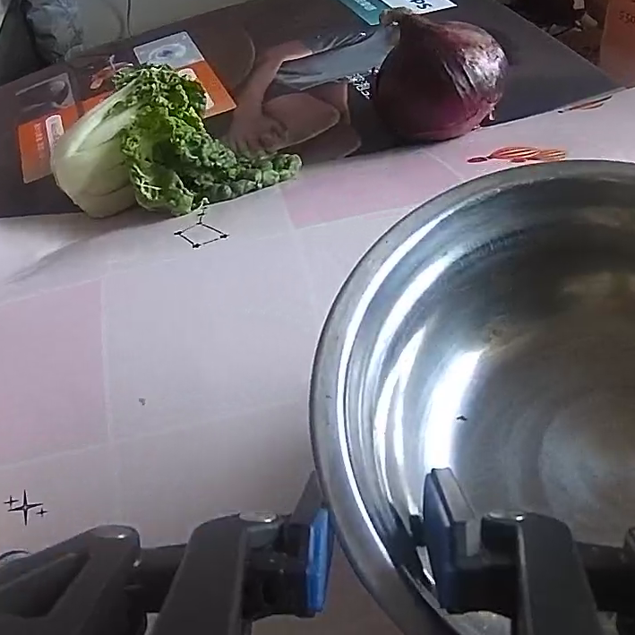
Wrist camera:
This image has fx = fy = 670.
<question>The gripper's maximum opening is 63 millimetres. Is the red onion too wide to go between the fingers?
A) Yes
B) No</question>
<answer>A</answer>
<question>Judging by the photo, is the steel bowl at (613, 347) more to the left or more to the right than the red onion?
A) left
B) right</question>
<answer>B</answer>
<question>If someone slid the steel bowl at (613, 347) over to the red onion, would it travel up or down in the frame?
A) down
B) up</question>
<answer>B</answer>
